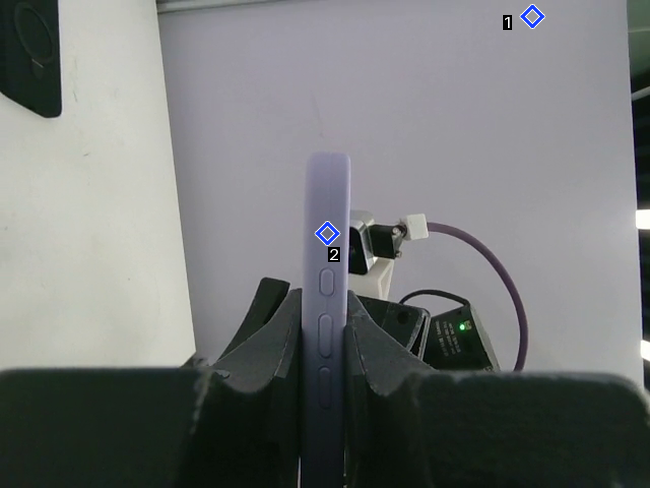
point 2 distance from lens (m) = 0.097
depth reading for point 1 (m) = 0.782
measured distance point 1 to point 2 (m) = 0.920
